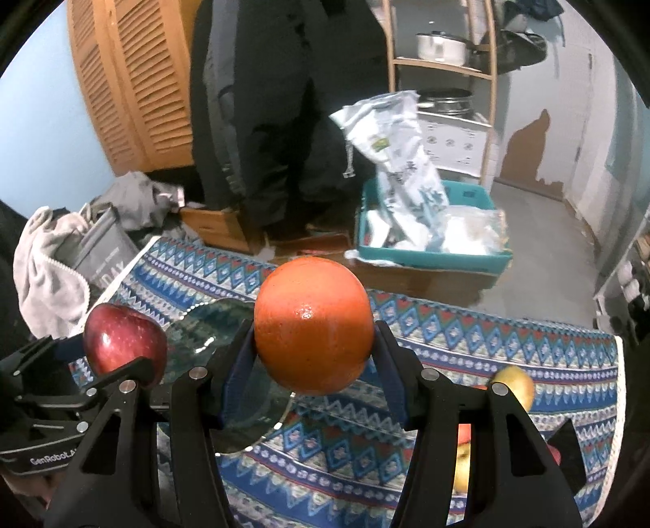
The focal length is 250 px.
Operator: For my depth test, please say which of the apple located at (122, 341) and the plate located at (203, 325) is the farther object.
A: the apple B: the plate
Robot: B
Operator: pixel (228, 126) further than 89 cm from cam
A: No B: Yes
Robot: A
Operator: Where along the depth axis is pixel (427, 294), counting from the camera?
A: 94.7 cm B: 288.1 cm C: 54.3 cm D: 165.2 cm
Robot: C
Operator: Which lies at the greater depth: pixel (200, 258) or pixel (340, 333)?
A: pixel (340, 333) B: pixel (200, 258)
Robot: B
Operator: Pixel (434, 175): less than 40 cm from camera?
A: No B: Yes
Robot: A
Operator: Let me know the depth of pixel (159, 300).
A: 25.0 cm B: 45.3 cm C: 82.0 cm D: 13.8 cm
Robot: B
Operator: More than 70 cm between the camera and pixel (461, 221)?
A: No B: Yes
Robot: A
